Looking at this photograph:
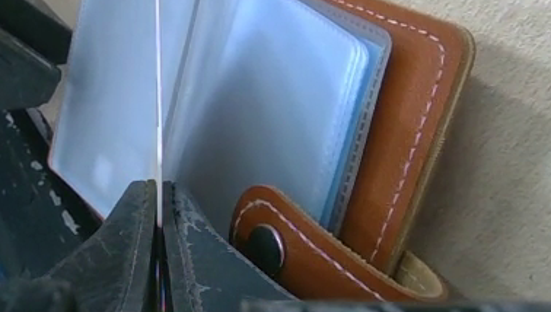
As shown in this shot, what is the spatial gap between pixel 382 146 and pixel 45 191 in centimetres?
16.6

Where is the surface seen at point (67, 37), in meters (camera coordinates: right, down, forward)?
(-0.078, -0.044, 0.226)

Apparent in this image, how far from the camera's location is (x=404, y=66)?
12.3 cm

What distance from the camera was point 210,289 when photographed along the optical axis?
0.272ft

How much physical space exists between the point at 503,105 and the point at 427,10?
0.083ft

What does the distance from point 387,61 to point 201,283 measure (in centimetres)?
6.0

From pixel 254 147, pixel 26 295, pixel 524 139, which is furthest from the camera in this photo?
pixel 254 147

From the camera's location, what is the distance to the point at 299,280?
0.12m

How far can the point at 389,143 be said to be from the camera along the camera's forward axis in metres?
0.12

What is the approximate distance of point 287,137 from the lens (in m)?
0.14

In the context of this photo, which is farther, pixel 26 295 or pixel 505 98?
pixel 505 98

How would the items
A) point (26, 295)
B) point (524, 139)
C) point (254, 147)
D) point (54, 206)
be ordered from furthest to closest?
point (54, 206) > point (254, 147) > point (524, 139) > point (26, 295)

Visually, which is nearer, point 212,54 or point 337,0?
point 337,0

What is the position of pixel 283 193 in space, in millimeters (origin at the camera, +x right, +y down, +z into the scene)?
(1, 8, 141)

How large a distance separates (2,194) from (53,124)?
0.172ft

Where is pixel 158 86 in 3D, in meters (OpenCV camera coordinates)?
(-0.034, -0.020, 0.181)

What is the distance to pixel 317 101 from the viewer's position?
0.13m

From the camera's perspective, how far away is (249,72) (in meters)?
0.15

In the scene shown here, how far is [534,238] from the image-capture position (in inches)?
5.03

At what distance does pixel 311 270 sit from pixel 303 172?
0.02 m

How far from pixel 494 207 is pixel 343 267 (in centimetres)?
3.6

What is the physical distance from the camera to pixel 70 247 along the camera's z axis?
9.21 inches

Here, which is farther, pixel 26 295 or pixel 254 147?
pixel 254 147
